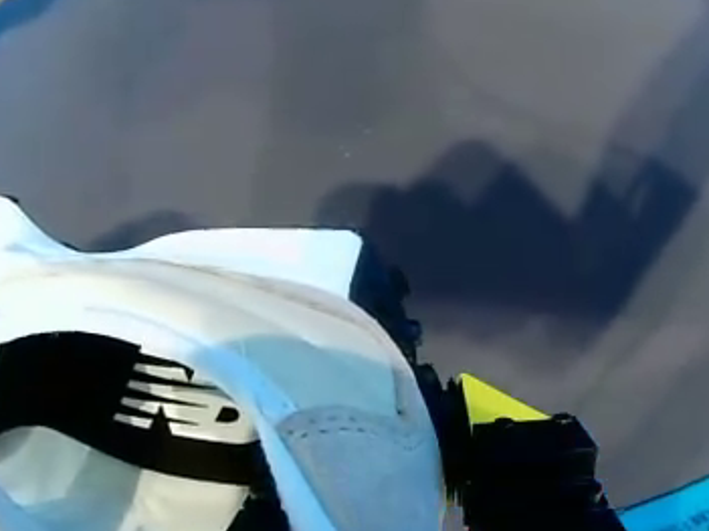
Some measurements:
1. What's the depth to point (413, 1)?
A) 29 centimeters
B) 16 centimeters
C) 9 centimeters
A
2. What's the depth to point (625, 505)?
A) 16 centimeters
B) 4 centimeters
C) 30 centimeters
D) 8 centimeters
C
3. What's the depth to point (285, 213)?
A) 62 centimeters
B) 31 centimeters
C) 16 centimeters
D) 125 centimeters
B
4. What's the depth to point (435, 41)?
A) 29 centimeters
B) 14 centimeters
A
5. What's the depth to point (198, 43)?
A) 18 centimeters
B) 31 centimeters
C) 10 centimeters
B
